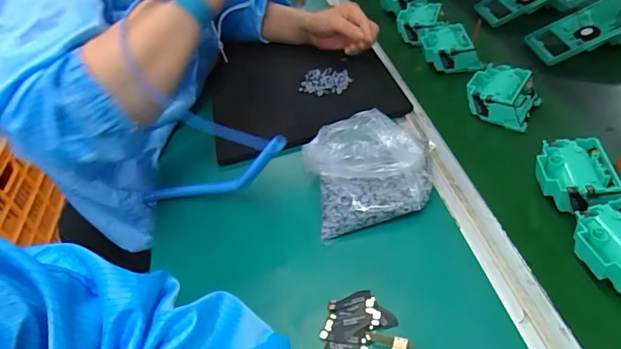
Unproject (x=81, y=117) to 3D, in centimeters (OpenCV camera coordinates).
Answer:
(-17.8, -4.5, 38.3)

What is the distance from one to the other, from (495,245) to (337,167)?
0.170 metres

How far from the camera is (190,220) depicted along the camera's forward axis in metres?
0.535

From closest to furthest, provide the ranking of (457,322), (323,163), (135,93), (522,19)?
(457,322), (135,93), (323,163), (522,19)

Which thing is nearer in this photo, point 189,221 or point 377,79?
point 189,221

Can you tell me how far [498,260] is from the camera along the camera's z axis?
0.393 m

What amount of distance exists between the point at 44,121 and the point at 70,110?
0.065ft

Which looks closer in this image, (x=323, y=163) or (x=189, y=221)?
(x=323, y=163)

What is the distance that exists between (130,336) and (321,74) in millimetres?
456

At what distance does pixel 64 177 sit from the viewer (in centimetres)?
60.7

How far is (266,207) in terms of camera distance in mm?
530

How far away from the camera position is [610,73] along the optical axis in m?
0.604

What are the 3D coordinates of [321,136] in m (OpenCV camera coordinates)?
(0.015, -0.043, 0.523)

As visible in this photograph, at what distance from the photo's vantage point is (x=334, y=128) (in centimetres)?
52.5

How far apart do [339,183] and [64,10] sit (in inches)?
11.18

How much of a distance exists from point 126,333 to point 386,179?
0.267 m

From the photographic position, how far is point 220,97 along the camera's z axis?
0.659 meters

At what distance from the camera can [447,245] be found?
0.419m

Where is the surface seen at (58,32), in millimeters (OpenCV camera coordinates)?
(-204, -117, 401)

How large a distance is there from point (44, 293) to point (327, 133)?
32.7cm

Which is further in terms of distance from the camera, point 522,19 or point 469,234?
point 522,19

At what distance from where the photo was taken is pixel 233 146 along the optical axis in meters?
0.564

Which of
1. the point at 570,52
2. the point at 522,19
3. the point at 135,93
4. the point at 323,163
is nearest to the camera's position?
the point at 135,93
